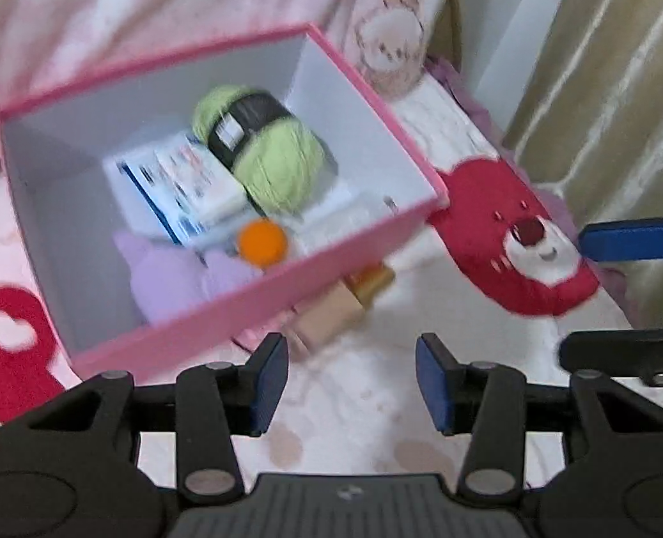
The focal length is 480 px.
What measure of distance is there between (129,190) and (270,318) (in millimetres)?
169

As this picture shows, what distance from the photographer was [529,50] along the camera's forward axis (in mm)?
867

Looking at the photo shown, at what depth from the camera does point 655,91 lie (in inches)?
22.56

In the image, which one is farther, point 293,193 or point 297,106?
point 297,106

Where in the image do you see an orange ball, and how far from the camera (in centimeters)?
[264, 239], 36.9 centimeters

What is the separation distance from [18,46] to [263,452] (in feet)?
1.16

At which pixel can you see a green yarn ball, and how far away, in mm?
(272, 152), 367 mm

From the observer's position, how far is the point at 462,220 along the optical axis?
18.39 inches

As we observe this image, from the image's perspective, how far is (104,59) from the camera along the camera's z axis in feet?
1.09

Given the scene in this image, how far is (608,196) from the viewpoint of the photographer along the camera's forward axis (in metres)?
0.72

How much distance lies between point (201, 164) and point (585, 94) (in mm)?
616

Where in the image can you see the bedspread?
[355, 427]

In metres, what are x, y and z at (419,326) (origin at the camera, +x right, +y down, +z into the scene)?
(0.075, 0.050, 0.401)

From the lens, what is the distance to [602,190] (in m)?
0.72

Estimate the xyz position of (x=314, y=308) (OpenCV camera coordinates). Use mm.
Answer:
(-13, 30, 365)

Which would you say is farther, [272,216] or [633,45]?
[633,45]

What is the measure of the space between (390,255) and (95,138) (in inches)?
10.77

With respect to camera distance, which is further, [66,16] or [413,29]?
[413,29]

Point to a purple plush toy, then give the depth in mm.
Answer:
[176,280], 329 mm

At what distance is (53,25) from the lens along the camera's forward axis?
0.939 ft

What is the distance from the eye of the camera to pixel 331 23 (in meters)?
0.42

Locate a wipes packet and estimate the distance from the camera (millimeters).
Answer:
(179,187), 372 millimeters

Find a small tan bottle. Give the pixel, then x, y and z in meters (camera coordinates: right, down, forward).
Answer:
(336, 308), at (0.004, 0.031, 0.370)
